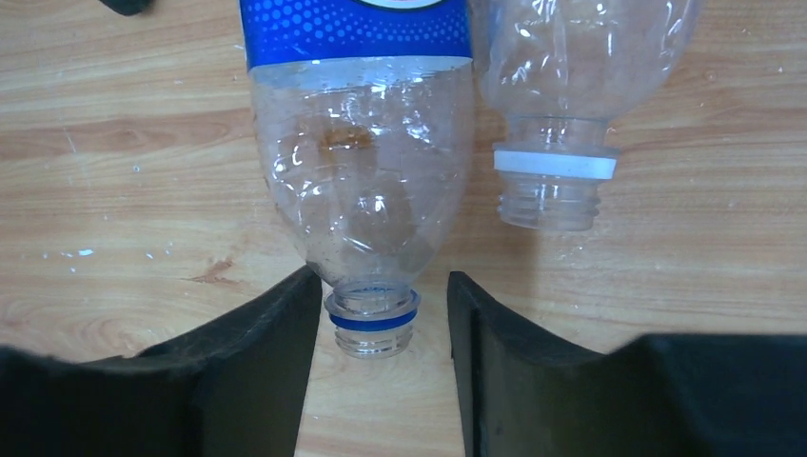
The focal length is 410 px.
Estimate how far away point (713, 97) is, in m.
0.126
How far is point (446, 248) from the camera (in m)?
0.154
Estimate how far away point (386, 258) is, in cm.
11.5
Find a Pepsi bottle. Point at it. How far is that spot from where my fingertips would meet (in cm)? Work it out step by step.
Where the fingertips would meet: at (383, 275), depth ≈ 14.9 cm
Pepsi bottle: at (362, 171), depth ≈ 10.7 cm
Ahead = object depth - fingertip depth = 10.7 - 14.9 = -4.2 cm
Right of the fingertips ≈ -0.4 cm
Down from the fingertips ≈ -3.2 cm
Distance = √(ahead² + right² + down²) = √((-4.2)² + (-0.4)² + (-3.2)²) = 5.3 cm
